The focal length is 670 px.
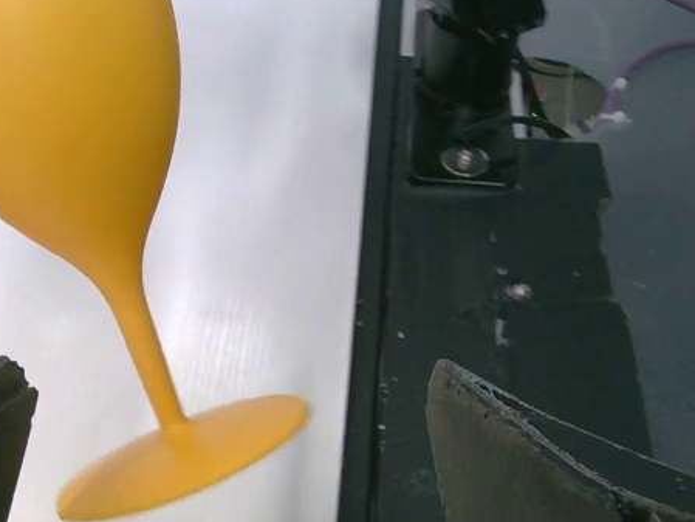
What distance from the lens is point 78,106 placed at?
148 millimetres

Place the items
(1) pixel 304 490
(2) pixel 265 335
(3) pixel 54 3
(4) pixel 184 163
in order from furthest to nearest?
1. (4) pixel 184 163
2. (2) pixel 265 335
3. (1) pixel 304 490
4. (3) pixel 54 3

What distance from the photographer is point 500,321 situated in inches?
15.52

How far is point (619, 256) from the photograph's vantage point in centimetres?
42.9

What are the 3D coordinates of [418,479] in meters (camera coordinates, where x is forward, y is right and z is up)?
(0.335, 0.034, -0.108)

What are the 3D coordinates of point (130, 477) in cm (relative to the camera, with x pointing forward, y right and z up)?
(16.7, -5.7, -5.7)

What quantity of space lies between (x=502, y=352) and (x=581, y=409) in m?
0.048

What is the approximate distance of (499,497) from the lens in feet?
0.353

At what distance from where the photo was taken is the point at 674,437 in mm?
357

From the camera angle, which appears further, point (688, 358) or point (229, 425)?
point (688, 358)

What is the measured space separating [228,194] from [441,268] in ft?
0.493

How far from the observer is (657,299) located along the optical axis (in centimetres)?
41.1

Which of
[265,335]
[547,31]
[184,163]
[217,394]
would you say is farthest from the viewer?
[547,31]

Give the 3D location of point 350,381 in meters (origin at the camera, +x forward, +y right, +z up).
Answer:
(0.369, 0.001, -0.066)

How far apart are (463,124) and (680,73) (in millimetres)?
180

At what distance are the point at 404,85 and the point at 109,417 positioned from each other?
32.9 cm

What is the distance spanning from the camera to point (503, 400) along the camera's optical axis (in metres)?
0.118

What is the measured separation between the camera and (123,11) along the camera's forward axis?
0.151 meters

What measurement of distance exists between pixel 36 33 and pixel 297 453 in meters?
0.254

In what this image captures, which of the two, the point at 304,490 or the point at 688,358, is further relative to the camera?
the point at 688,358

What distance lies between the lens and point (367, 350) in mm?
381

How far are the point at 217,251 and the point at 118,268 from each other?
25.3 cm

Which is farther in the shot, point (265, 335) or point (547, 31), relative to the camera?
point (547, 31)
